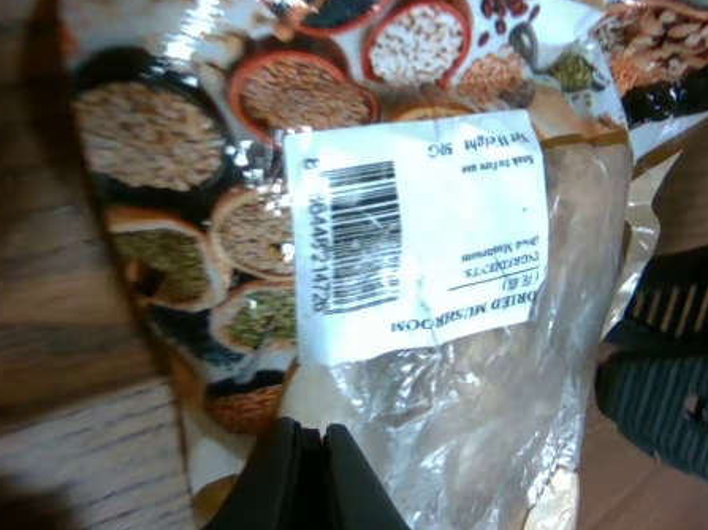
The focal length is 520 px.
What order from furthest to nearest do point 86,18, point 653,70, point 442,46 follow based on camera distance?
point 653,70 → point 442,46 → point 86,18

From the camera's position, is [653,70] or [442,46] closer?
[442,46]

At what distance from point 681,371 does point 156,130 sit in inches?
4.53

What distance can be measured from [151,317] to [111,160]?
2.6cm

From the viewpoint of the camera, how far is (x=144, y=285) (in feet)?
0.24

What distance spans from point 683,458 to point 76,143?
137 millimetres

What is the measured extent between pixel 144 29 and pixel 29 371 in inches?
2.33

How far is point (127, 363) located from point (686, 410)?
4.64 inches

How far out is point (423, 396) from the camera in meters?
0.10

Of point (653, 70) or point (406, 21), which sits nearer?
point (406, 21)

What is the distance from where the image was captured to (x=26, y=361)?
0.08m

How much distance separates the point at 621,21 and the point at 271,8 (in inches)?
3.05

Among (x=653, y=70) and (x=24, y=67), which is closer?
(x=24, y=67)

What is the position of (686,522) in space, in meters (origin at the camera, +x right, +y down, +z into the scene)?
(0.211, 0.165, 0.345)

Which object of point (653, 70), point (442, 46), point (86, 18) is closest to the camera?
point (86, 18)

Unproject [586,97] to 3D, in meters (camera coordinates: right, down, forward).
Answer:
(0.045, -0.033, 0.104)

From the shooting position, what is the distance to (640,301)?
17.4cm

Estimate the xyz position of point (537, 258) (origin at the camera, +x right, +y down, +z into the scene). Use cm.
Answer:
(3.3, -0.1, 9.6)

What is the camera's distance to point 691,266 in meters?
0.17

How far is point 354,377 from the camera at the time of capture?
91mm

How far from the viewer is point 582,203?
10.2cm

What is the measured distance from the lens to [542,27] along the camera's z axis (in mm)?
95

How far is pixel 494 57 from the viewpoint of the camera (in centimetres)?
9.0
